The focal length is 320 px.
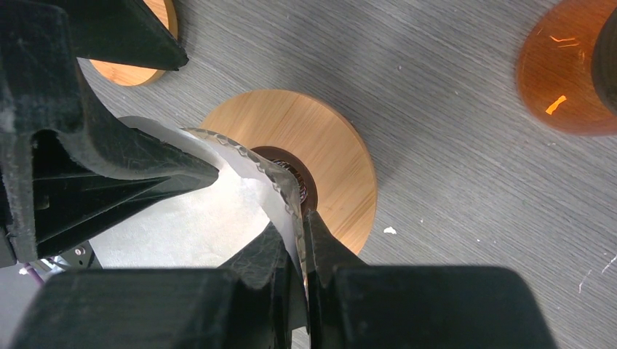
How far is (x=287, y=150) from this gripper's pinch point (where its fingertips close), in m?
0.042

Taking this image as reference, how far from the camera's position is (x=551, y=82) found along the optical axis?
171mm

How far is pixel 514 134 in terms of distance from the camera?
0.725 feet

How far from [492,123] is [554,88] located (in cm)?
5.4

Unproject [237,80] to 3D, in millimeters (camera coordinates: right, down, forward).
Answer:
(-58, -86, 274)

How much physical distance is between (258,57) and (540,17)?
20.0 cm

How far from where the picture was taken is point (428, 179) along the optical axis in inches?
9.73

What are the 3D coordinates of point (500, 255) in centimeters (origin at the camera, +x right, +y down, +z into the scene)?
(15.4, 6.1, 24.5)

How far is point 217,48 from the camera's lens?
272 millimetres

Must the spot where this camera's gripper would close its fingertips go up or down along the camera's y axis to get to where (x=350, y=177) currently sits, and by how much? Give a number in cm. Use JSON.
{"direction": "up", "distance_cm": 1.8}

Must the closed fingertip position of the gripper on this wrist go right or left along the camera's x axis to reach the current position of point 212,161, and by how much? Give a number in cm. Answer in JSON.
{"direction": "left", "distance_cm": 3.9}

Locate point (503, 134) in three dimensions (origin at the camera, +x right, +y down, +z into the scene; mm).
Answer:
(142, -31, 223)

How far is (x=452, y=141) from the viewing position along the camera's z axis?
234mm

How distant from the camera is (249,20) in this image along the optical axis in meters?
0.257

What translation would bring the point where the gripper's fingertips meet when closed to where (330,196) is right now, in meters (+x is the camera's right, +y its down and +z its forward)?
(0.017, -0.008, 0.023)

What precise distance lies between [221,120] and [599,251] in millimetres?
276

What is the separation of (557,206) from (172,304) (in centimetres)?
27.4

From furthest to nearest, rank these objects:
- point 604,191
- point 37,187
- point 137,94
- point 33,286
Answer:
1. point 33,286
2. point 137,94
3. point 604,191
4. point 37,187

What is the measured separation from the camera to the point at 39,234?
9.9cm

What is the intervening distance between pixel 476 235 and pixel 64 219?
0.855 ft

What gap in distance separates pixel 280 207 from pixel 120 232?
0.089 m

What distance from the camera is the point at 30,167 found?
0.057 m

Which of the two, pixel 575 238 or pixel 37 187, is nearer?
pixel 37 187

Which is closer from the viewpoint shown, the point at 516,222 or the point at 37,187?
the point at 37,187

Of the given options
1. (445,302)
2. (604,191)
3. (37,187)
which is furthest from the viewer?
(604,191)

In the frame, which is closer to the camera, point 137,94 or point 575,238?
point 575,238

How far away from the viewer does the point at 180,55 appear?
0.566 ft
